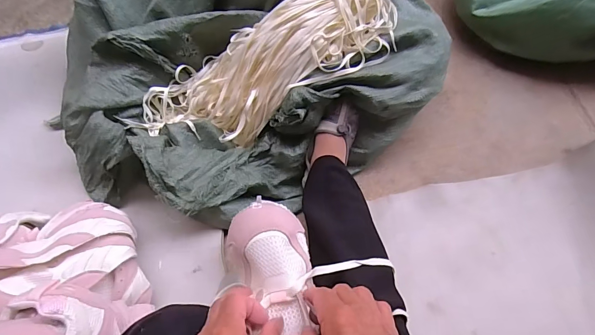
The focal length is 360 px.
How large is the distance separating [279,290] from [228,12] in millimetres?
560

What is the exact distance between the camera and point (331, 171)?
0.669 metres

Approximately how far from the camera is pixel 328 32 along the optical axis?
64.9 centimetres

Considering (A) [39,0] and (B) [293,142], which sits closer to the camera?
(B) [293,142]

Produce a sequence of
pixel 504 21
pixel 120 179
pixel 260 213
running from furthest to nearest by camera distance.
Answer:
pixel 504 21 → pixel 120 179 → pixel 260 213

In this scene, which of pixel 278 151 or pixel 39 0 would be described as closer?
pixel 278 151

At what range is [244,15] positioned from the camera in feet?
2.264

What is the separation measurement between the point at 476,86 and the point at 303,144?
55.9 cm

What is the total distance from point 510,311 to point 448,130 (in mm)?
393

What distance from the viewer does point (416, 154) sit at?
2.804ft

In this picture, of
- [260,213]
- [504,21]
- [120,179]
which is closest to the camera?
[260,213]

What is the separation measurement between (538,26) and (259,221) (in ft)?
3.056

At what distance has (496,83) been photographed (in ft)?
3.317

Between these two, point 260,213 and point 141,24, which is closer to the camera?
point 260,213

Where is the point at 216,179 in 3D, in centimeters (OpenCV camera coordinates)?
(-15.3, 2.2, 66.6)

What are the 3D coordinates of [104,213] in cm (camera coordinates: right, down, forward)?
(-32.6, 7.7, 58.7)

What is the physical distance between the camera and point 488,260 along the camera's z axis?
0.775 meters

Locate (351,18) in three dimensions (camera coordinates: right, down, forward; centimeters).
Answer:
(9.6, -27.2, 65.7)

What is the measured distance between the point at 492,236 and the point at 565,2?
564 millimetres

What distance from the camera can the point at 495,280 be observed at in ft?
2.486

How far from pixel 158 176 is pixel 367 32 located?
18.60 inches

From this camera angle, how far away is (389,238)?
2.467 ft

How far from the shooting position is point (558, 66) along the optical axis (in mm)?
1007
